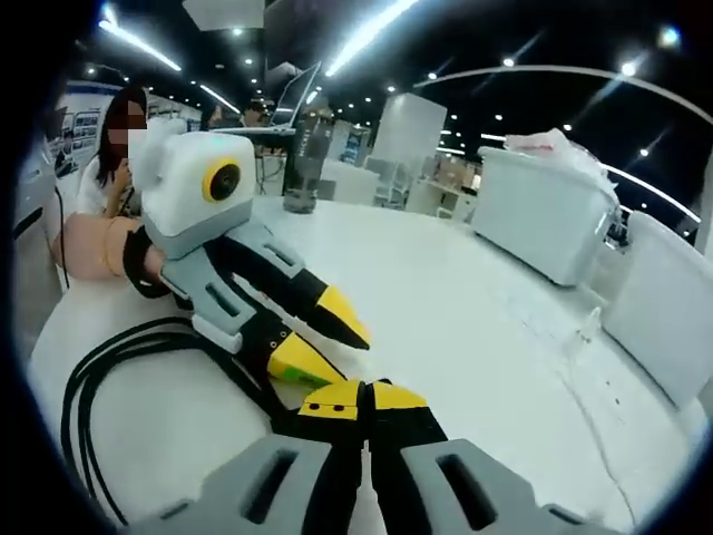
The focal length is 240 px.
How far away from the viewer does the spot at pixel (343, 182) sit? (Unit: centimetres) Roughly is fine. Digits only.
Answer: 195
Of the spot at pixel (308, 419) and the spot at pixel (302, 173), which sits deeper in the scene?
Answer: spot at pixel (302, 173)
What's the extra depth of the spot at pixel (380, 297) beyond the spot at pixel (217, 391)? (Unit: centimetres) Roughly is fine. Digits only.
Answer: 14
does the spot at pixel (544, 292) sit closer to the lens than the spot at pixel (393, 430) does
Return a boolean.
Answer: False
